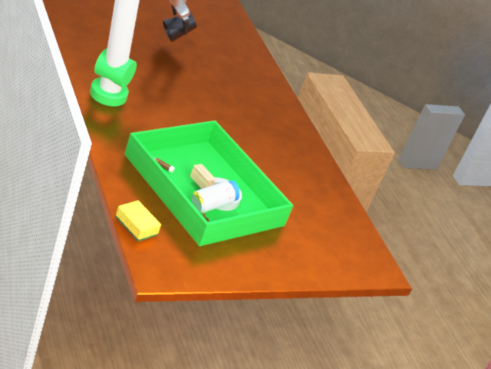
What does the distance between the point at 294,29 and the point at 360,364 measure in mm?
2321

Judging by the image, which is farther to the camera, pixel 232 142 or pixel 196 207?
pixel 232 142

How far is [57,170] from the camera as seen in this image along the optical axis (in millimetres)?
2327

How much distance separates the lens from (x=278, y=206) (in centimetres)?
292.3

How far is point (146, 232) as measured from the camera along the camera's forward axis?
8.801ft

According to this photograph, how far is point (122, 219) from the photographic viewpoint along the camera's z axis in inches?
106.68

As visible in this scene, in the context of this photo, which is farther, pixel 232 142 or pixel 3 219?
pixel 232 142

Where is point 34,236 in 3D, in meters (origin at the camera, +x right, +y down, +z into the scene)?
(-0.508, 0.125, 2.498)

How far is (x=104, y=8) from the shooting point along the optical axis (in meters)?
3.589

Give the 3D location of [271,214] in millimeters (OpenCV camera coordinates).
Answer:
(73, 83, 2850)

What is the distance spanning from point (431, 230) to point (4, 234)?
7.891ft

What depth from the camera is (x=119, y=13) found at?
9.610 feet

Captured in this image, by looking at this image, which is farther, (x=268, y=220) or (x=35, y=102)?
(x=268, y=220)

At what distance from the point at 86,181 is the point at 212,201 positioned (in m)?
1.510

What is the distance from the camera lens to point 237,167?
304.1cm

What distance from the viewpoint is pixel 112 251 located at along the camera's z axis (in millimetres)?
3916

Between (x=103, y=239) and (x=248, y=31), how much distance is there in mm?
959
